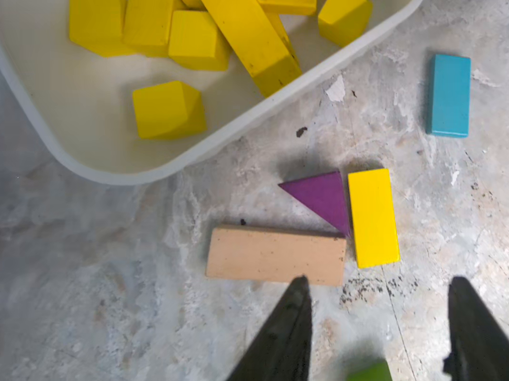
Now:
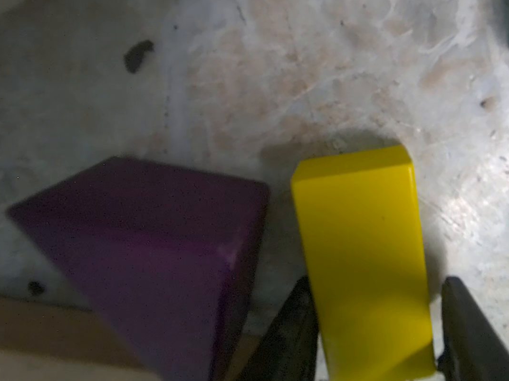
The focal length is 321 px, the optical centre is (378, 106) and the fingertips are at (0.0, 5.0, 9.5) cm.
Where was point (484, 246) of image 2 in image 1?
[423, 212]
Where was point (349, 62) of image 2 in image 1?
[371, 136]
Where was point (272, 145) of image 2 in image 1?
[342, 165]
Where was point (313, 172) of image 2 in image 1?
[356, 176]
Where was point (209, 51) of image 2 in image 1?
[324, 130]
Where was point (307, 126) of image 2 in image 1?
[355, 158]
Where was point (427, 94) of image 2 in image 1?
[397, 148]
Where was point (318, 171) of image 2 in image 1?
[357, 175]
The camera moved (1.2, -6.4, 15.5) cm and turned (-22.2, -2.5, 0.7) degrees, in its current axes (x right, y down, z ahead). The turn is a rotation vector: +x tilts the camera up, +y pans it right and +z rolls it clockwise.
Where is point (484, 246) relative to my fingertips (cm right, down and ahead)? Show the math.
In image 1: (423, 212)
Lens distortion: small
With the camera's turn undone = (423, 212) rotated by (22.2, 2.5, -0.7) degrees = (436, 84)
Disparity in y = 84 - 246 = -162 px
Pixels from centre = 84 - 106 = -22 px
Depth = (focal length * move down - pixels from centre * move ahead) / disparity = (321 * (-6.4) - (-22) * 15.5) / (-162) = (-2054.4 - (-341)) / (-162) = -1713.4 / (-162) = 10.6 cm
Right of the camera ~ 3.5 cm
Down from the camera ~ 4.3 cm
From the fingertips = (right, down, depth) - fingertips = (3.5, 4.3, 10.6) - (0.0, 5.0, 9.5) = (3.5, -0.7, 1.1) cm
Between the fingers? maybe
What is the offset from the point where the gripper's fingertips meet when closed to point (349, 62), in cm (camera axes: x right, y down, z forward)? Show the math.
In image 1: (371, 136)
Lens distortion: small, but non-square pixels can throw off triangulation
Depth ~ 8.6 cm
Right of the camera = (x - centre x) * depth / focal length = (349 - 378) * 8.6 / 321 = -0.8 cm
Down from the camera = (y - centre y) * depth / focal length = (62 - 106) * 8.6 / 321 = -1.2 cm
From the fingertips = (right, down, depth) - fingertips = (-0.8, -1.2, 8.6) - (0.0, 5.0, 9.5) = (-0.8, -6.2, -0.9) cm
Between the fingers? no
